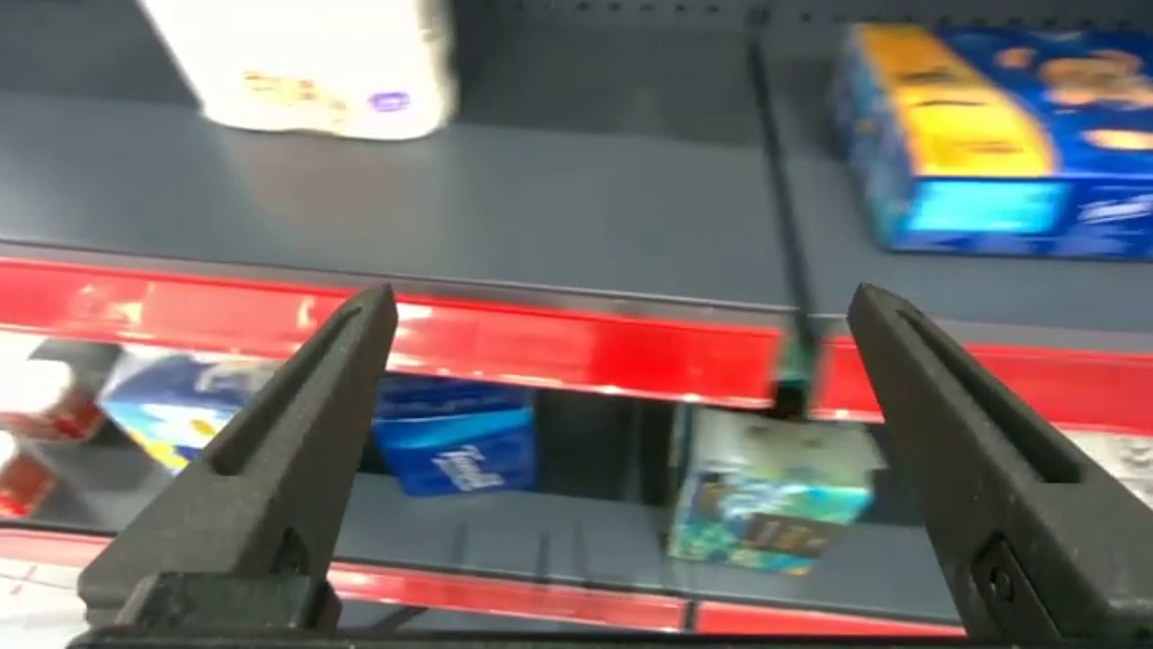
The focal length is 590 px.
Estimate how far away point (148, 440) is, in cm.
55.0
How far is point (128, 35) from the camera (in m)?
0.479
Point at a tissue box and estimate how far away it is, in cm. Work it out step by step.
Pixel: (779, 475)
Edge pixels: (681, 483), (867, 504)
Span in pixels = sqrt((867 - 681)**2 + (504 - 483)**2) = 187 px
Real span ~ 14.3 cm
Depth = focal length * real span / span in pixels = 590 * 14.3 / 187 = 45.1 cm
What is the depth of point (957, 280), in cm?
27.8
